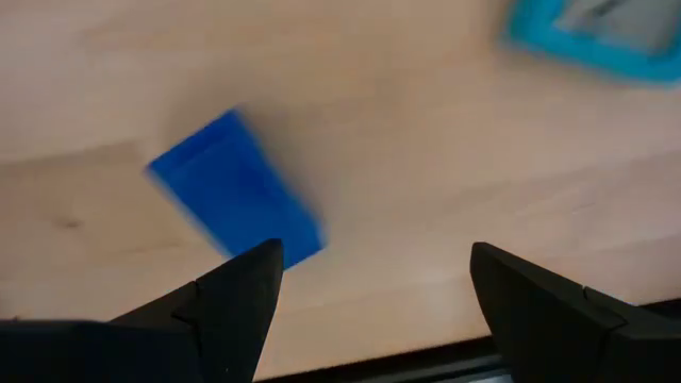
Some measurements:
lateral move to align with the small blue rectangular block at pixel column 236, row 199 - 5.0cm left.
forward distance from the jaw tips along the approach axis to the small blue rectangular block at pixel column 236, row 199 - 2.2cm.
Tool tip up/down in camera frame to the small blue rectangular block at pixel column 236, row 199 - Up.
